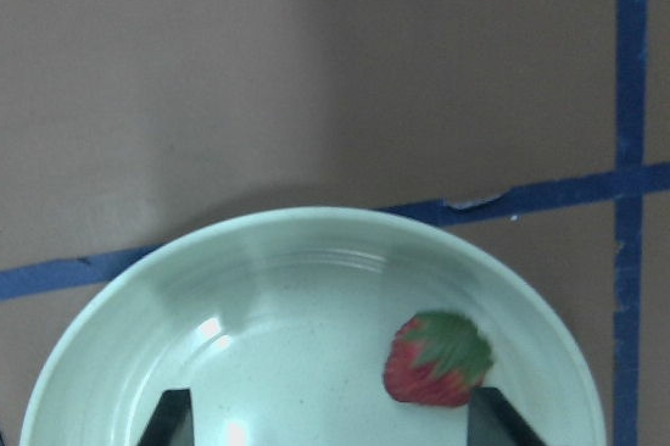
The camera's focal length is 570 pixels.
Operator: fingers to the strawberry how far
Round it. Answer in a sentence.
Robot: From the end effector fingertips to the strawberry it is 4 centimetres.
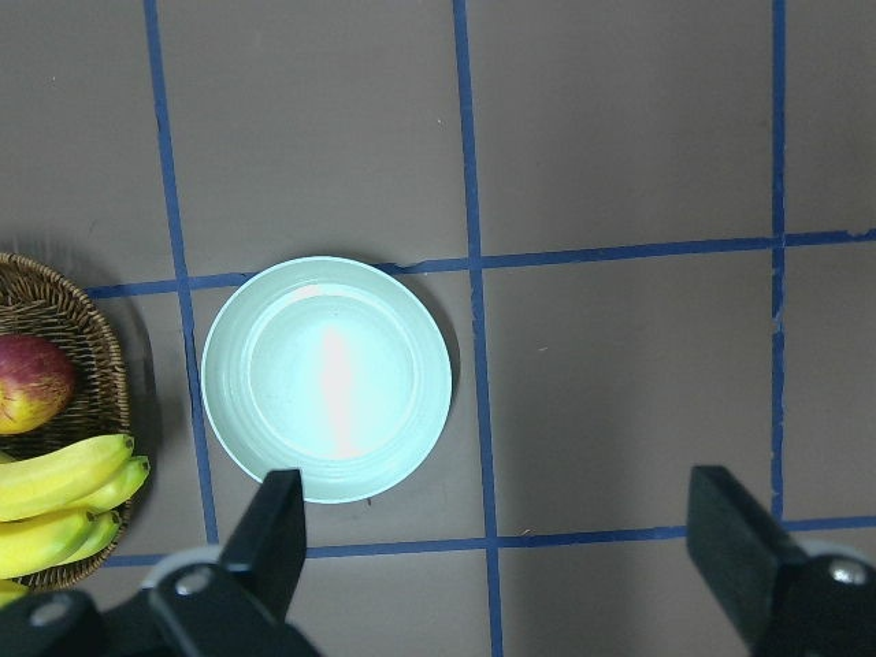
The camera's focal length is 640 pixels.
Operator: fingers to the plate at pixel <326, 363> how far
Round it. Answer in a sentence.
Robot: From the end effector fingertips to the plate at pixel <326, 363> it is 38 centimetres.
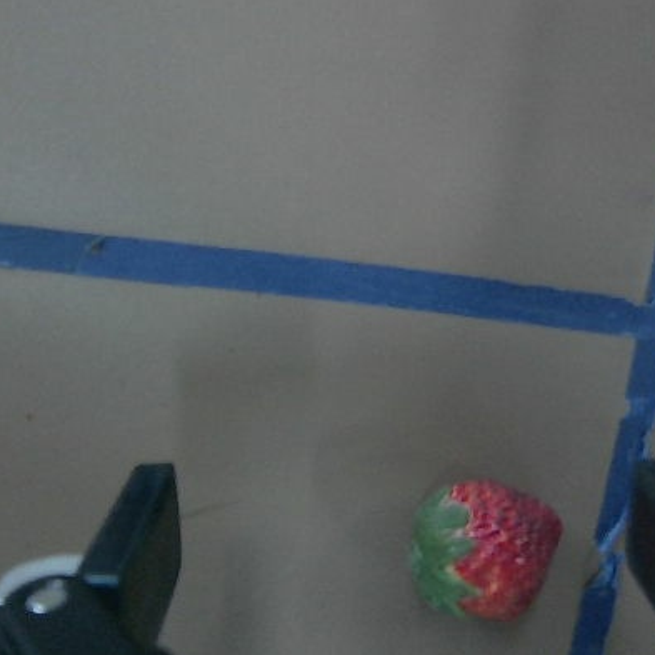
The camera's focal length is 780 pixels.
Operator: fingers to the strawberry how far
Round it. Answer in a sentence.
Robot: From the end effector fingertips to the strawberry it is 3 centimetres.
